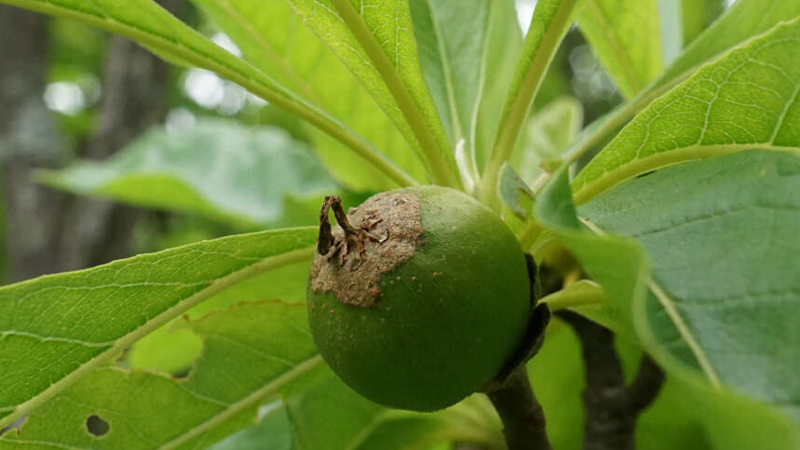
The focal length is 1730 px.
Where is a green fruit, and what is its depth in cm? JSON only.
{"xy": [418, 297], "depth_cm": 23.1}
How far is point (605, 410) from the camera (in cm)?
30.9
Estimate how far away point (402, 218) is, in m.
0.237
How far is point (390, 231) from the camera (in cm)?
23.6
